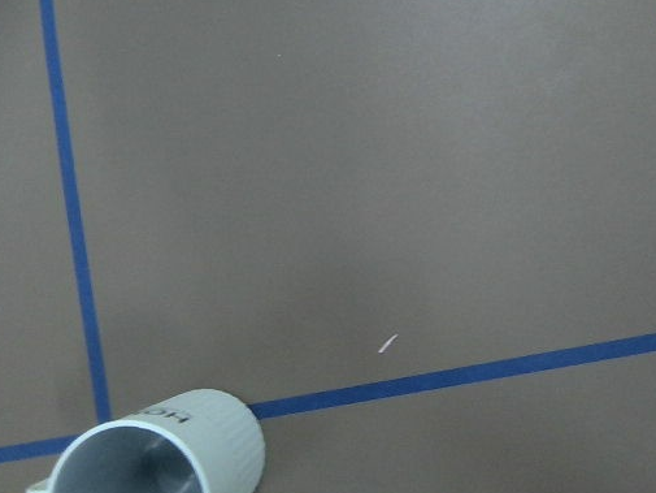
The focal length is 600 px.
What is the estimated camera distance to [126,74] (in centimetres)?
40.5

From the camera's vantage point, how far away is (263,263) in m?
0.382

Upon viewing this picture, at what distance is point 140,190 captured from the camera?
39.9cm

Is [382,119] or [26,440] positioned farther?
[26,440]

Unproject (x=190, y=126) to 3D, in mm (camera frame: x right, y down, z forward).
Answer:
(-90, -78, 395)

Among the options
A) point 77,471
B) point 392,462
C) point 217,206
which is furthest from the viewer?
point 217,206

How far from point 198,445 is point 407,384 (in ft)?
0.420

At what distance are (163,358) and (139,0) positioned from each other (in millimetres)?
238

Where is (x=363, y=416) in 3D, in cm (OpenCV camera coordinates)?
(2.1, 10.2, 36.6)

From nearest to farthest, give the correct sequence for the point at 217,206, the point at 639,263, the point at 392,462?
the point at 639,263
the point at 392,462
the point at 217,206

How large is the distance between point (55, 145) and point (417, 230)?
0.251m

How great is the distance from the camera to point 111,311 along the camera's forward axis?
0.400 m

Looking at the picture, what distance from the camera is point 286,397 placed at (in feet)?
1.231

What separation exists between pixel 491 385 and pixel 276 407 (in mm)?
131

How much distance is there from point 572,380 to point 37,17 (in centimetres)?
42.3

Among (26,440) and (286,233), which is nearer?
(286,233)

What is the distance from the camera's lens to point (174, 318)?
1.284 ft

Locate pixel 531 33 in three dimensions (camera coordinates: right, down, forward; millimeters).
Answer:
(124, -130, 355)

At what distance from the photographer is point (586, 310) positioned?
1.126ft

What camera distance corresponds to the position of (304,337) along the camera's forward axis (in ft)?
1.229

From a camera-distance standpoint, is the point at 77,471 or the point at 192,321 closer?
the point at 77,471

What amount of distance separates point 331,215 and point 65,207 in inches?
7.12

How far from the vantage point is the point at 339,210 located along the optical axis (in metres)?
0.373
